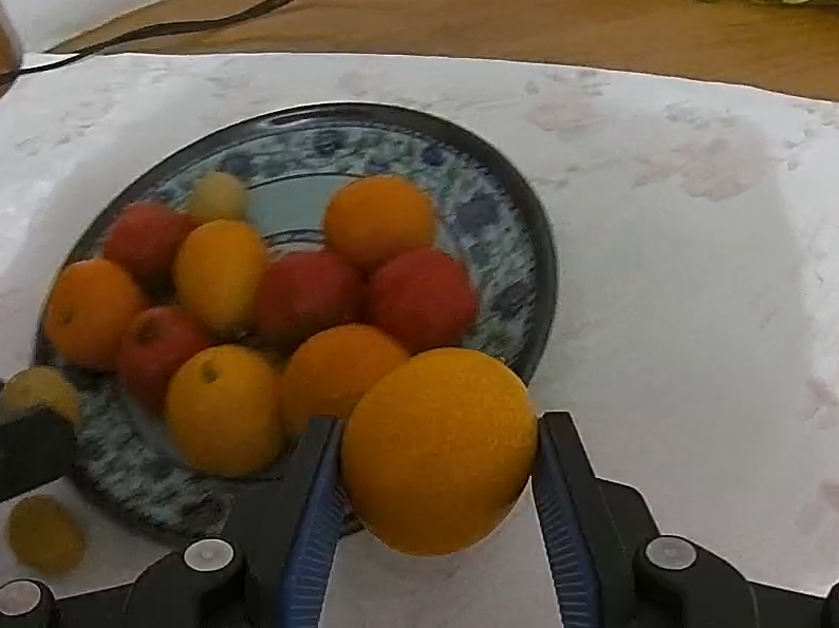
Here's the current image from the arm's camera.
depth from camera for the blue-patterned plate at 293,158 25.1 cm
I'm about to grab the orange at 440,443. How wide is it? 3.2 cm
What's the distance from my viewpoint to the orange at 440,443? 10.4 cm
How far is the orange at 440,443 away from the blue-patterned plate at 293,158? 17.4 cm
